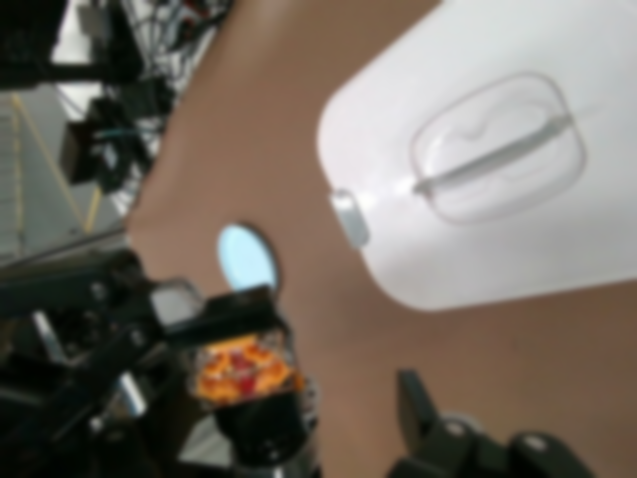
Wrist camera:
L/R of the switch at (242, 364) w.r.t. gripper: Left.
